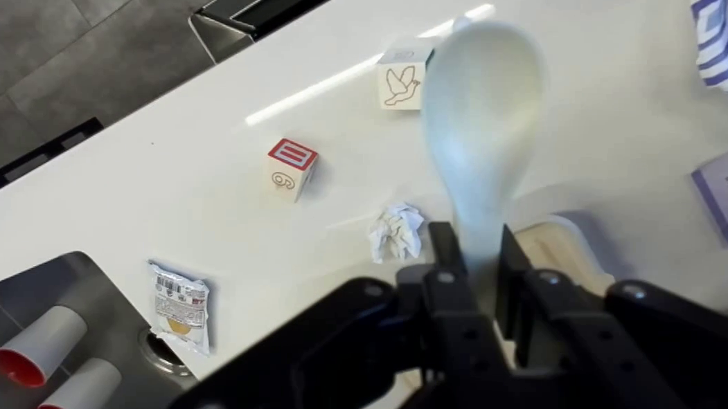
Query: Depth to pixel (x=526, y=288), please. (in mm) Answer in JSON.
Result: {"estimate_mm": 125}
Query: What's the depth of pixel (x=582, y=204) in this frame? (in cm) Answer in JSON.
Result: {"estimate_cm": 34}
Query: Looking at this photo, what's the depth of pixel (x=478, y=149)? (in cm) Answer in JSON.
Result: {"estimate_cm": 15}
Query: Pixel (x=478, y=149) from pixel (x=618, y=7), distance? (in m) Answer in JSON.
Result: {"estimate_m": 0.19}
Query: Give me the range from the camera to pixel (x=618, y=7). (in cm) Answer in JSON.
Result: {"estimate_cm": 28}
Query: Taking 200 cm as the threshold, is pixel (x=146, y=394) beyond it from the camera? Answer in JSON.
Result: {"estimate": false}
